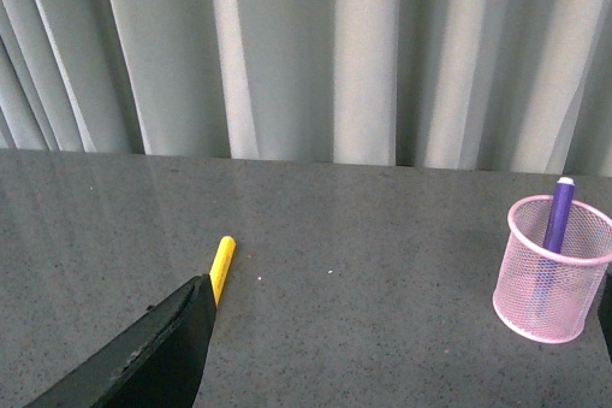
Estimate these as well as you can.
Question: How far ahead of your fingertips is the yellow marker, counting only the way the gripper faces?
Answer: 281 millimeters

Question: Left or right: where is the yellow marker relative to the jaws?
Answer: left

